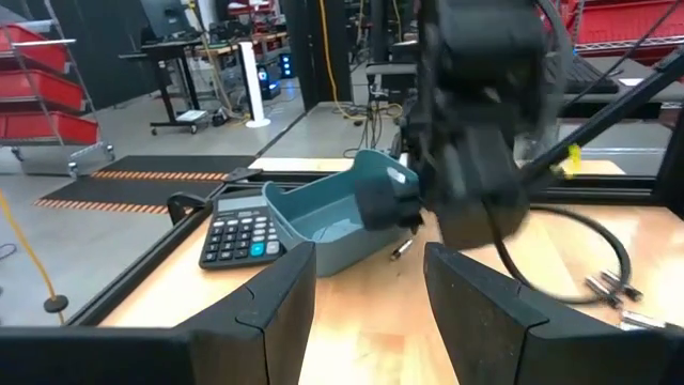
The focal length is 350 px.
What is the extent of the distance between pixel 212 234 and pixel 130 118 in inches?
209.31

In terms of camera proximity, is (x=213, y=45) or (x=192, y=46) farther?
(x=213, y=45)

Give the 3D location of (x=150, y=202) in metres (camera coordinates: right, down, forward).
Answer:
(-1.431, 0.050, 2.532)

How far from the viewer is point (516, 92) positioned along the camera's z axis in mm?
242

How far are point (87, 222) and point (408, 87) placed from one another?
241.9 cm

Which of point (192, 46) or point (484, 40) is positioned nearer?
point (484, 40)

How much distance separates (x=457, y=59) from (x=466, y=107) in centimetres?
3.4

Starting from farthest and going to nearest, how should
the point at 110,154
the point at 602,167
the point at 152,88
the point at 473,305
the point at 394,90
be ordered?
the point at 152,88, the point at 110,154, the point at 394,90, the point at 602,167, the point at 473,305

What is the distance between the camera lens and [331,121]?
154.42 inches

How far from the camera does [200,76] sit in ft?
15.961

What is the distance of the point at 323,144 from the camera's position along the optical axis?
3275 mm

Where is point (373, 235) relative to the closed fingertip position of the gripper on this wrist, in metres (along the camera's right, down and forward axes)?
(0.024, 0.029, 0.307)

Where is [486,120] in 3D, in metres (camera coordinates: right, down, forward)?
(0.100, -0.053, 0.243)

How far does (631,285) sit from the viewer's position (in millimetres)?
384

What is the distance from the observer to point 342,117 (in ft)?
13.314

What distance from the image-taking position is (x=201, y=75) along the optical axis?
4.861 meters

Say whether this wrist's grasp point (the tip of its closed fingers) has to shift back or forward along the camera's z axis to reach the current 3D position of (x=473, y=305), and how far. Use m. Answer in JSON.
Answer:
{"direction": "back", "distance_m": 0.034}

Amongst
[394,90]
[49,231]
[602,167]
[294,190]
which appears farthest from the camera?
[49,231]

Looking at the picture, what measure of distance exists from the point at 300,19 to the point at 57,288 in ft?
10.514

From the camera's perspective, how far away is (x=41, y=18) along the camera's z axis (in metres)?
3.227

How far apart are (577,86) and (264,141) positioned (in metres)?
3.057

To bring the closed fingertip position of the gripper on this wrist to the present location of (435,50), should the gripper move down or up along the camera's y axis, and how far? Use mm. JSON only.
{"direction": "up", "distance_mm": 117}

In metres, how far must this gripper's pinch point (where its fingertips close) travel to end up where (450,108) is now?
0.168

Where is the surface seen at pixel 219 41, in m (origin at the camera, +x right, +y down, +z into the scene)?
(-1.617, -1.998, 4.448)

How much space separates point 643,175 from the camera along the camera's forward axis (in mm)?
541

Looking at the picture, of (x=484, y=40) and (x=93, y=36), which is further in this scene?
(x=93, y=36)

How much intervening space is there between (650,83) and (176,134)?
4313 mm
